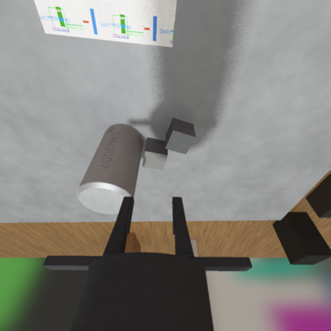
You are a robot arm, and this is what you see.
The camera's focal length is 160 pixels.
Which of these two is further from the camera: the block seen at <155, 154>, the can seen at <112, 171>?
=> The block.
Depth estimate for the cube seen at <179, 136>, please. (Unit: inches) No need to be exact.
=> The cube seen at <179, 136> sits about 9in away.
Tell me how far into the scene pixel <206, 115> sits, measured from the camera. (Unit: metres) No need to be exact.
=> 0.24m or so.
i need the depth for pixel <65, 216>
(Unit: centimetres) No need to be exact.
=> Pixel <65, 216> sits about 48cm away.
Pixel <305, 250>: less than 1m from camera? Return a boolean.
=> false
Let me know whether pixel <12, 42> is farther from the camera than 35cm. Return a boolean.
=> false
